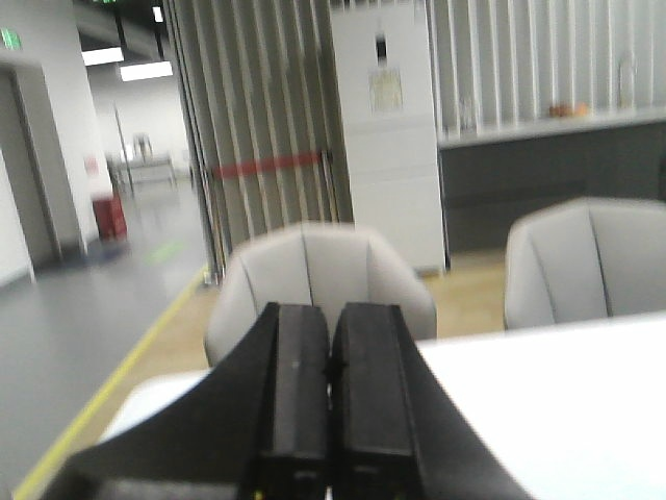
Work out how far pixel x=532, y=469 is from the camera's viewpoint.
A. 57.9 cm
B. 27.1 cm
A
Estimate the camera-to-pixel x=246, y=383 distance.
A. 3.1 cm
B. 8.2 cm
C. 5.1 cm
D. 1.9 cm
B
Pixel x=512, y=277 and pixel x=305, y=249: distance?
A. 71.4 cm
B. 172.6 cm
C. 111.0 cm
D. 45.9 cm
D
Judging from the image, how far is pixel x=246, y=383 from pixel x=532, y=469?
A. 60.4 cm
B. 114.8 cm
A
